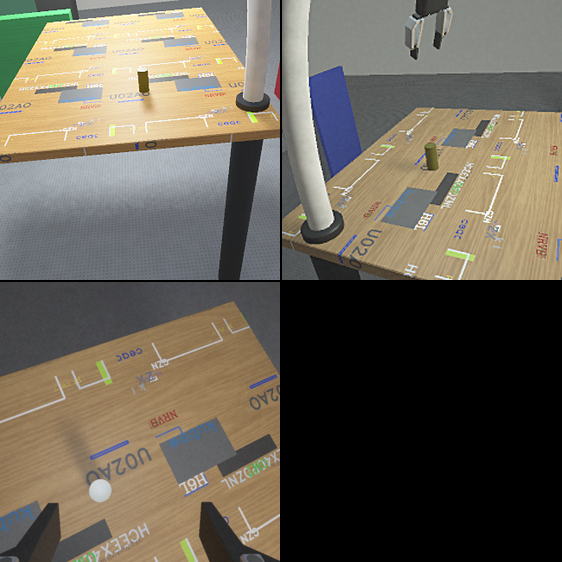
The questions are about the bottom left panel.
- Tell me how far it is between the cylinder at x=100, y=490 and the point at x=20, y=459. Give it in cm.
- 16.4 cm
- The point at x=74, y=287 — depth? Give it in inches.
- 60.6 in
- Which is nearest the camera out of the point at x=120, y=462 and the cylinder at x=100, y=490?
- the cylinder at x=100, y=490
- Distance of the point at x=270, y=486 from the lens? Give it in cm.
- 46.7 cm
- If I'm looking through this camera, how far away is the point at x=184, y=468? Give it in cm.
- 44.7 cm
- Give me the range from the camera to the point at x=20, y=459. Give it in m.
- 0.402 m
